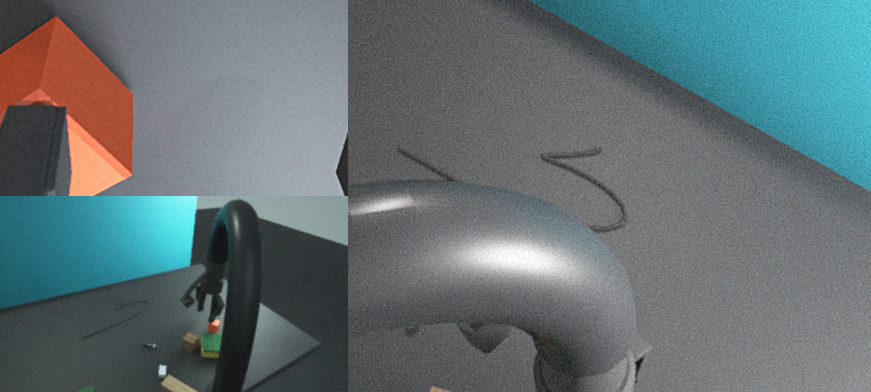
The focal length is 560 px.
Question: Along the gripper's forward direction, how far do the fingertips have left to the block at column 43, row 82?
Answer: 0.8 cm.

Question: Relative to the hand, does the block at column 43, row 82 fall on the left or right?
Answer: Left.

